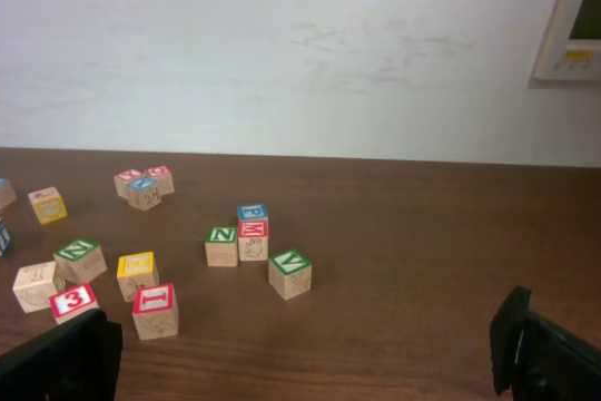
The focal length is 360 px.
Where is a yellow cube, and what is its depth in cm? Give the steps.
Position in the image: (47, 201)
Edge pixels: (43, 190), (53, 220)
Span in pixels = sqrt((53 - 43)^2 + (220 - 190)^2) = 32 px
True span: about 4.0 cm
Distance = focal length * true span / span in pixels = 360 * 4.0 / 32 = 45.0 cm
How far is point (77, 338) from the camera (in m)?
0.076
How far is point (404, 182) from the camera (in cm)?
54.5
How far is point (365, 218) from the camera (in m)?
0.454
